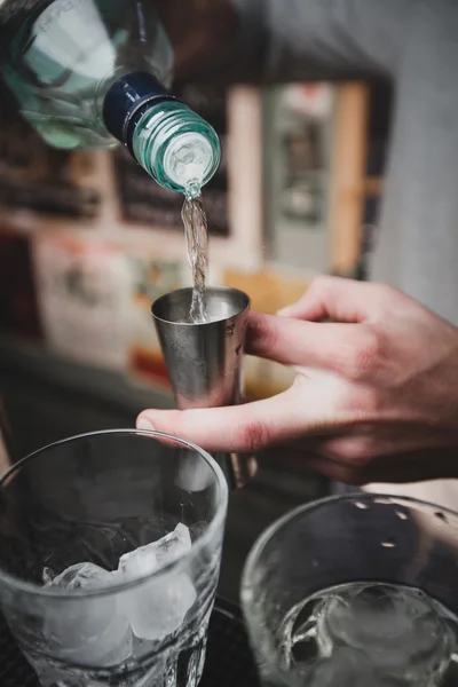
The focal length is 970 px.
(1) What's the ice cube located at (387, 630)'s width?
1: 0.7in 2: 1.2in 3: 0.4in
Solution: 2: 1.2in
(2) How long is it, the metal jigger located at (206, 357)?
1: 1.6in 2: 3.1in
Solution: 2: 3.1in
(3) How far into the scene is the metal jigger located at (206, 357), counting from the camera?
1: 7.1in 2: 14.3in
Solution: 2: 14.3in
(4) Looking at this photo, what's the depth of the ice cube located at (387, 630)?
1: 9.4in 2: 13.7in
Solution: 2: 13.7in
